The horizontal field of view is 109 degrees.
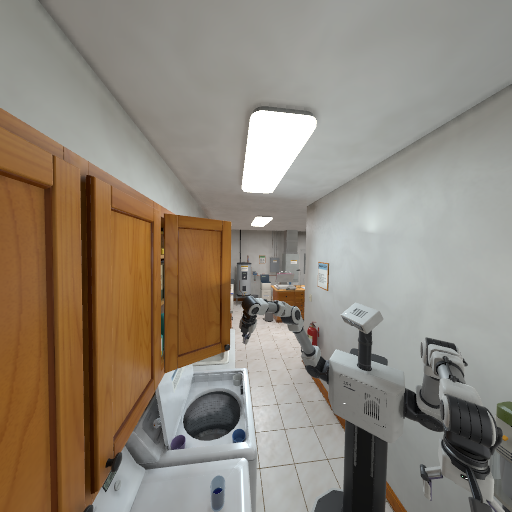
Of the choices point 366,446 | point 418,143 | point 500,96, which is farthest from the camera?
point 418,143

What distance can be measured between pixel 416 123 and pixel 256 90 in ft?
3.243

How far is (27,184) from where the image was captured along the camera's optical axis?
0.888 feet

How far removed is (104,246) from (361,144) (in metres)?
1.633

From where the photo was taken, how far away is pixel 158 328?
72.8 centimetres

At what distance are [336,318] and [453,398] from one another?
1.938 metres

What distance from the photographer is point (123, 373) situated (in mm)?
514

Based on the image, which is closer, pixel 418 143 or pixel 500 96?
pixel 500 96

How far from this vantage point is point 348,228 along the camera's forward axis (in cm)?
199.6

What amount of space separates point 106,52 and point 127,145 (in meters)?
0.404

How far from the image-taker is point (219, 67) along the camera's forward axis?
774 millimetres

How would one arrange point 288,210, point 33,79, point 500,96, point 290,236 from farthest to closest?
1. point 290,236
2. point 288,210
3. point 500,96
4. point 33,79

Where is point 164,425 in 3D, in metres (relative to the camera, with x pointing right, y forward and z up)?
(-0.464, 0.917, -0.860)

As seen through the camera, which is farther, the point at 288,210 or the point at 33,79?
the point at 288,210

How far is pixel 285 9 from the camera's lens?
1.919 ft

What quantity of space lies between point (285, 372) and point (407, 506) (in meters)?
1.733

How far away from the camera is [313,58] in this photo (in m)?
0.732

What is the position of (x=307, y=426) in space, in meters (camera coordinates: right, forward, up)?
(0.576, 2.023, -1.907)

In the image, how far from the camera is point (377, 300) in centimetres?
158.4

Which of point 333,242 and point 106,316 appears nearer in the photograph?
point 106,316

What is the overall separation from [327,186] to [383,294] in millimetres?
1347

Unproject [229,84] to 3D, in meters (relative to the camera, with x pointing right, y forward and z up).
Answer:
(-0.125, 0.853, 0.808)

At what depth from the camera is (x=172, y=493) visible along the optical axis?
76.8cm
